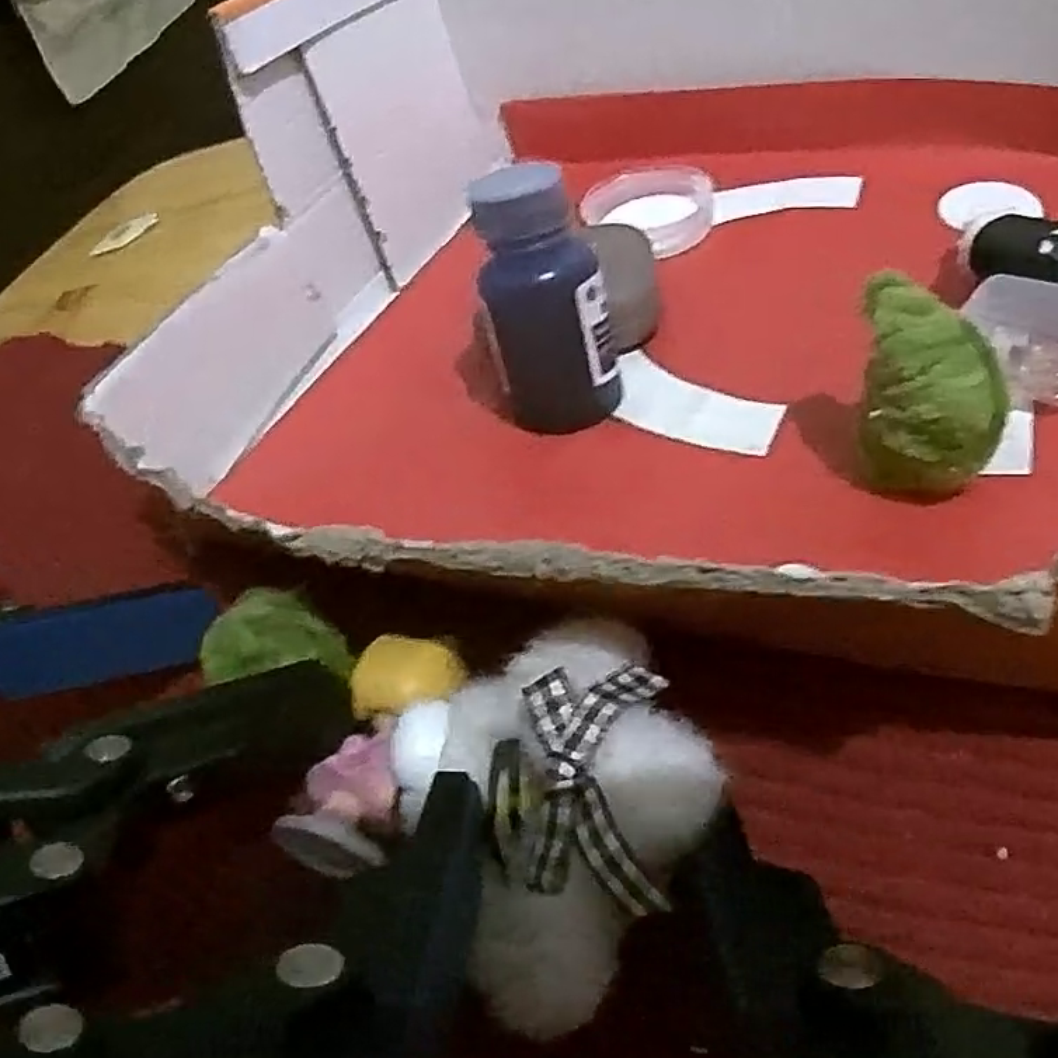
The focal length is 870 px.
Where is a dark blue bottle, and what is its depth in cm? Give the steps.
Location: (543, 327)
Edge pixels: (482, 309), (602, 286)
Size in pixels = √((602 - 482)² + (309 - 286)²) = 122 px
True size ≈ 2.6 cm
Depth = focal length · true size / size in pixels = 870 · 2.6 / 122 = 18.5 cm
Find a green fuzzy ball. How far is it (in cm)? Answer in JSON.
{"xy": [932, 409], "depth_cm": 13.9}
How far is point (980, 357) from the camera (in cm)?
13.9
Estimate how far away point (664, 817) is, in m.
0.10
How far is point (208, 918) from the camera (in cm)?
14.5
